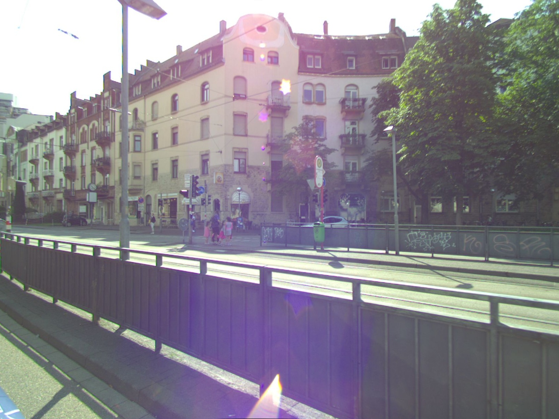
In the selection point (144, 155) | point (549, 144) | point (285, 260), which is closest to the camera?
point (285, 260)

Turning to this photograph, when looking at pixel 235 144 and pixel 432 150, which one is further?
pixel 235 144

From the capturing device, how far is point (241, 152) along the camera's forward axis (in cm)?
3240

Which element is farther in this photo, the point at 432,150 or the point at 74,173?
the point at 74,173

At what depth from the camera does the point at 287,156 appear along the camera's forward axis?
102 ft

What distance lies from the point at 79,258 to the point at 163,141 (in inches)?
1110

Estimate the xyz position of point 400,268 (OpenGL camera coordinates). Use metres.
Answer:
(3.19, -1.52, -9.40)

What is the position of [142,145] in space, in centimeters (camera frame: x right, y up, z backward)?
(-1622, 727, -4017)

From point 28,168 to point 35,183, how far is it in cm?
723

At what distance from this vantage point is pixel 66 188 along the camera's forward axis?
54.5 m

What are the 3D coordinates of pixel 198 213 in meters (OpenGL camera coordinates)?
(-8.14, -0.41, -34.49)

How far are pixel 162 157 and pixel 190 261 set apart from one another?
29747 millimetres

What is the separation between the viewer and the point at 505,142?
1942 centimetres

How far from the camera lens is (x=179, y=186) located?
118 ft

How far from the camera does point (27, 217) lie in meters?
57.9

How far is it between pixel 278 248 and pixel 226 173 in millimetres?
18893

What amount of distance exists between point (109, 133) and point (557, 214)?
50061mm

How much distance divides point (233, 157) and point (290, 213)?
24.6 feet

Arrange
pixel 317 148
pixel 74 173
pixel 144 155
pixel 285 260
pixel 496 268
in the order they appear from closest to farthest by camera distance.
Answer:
pixel 496 268, pixel 285 260, pixel 317 148, pixel 144 155, pixel 74 173

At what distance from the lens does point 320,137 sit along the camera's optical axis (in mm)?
34818

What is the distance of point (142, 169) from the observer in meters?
40.1

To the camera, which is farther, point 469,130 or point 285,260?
point 469,130

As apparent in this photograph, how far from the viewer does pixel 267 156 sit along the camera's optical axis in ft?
109
